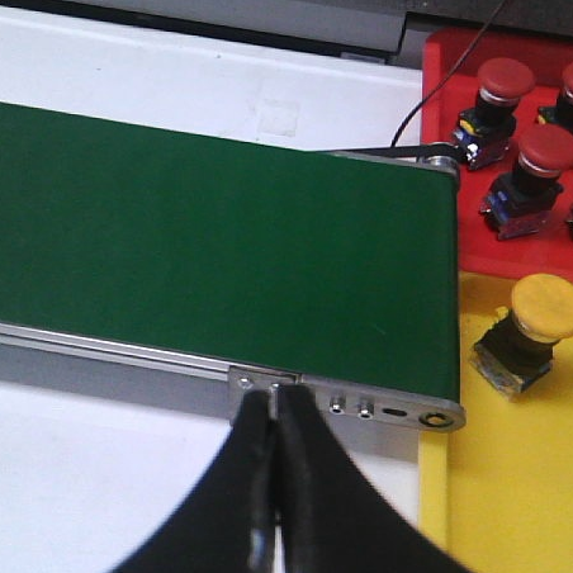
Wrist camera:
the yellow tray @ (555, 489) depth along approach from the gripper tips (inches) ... 6.7
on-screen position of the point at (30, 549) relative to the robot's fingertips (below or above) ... below
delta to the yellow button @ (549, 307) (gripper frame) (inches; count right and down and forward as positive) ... [5.4, 2.3, 7.3]
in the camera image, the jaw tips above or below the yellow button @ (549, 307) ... below
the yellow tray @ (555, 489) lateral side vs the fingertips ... right
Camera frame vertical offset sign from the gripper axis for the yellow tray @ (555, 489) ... down
